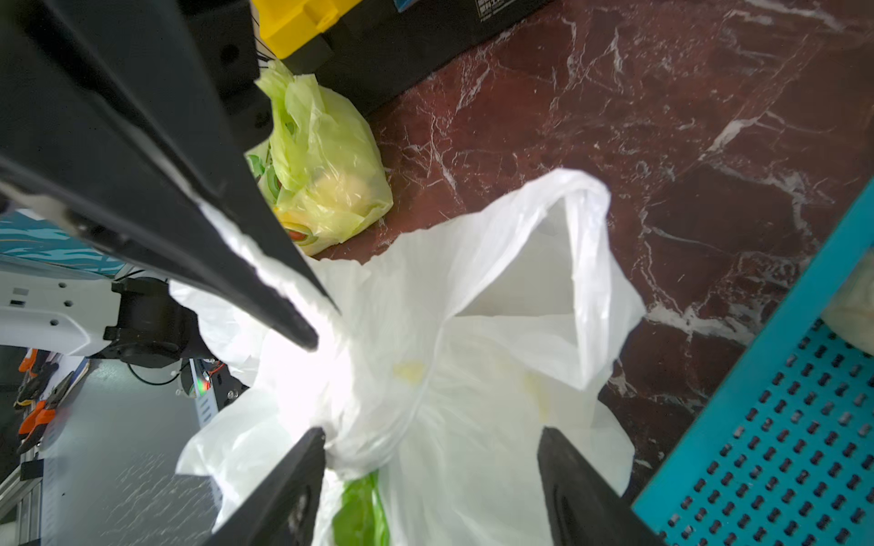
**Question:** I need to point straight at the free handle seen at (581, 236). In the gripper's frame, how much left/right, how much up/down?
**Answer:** right 4.2 cm, up 5.7 cm

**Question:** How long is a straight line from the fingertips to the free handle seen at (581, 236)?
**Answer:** approximately 7.3 cm

